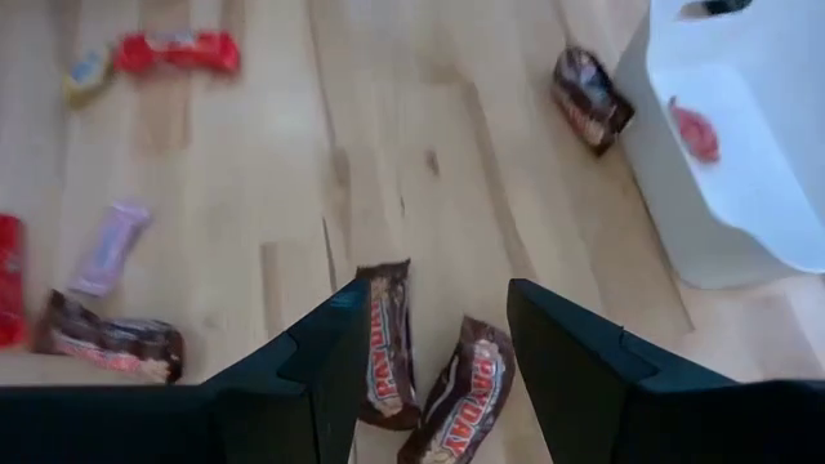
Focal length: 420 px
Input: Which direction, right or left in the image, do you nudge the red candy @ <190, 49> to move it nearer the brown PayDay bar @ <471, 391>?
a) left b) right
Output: b
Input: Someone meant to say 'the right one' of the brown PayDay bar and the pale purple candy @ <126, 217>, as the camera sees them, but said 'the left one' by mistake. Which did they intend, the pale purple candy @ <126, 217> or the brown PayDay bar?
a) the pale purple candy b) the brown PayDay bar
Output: b
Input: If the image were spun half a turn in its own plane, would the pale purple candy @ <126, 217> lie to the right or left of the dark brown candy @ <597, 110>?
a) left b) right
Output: b
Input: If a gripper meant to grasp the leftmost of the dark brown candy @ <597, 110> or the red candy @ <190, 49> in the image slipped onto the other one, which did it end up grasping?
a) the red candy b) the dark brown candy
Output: b
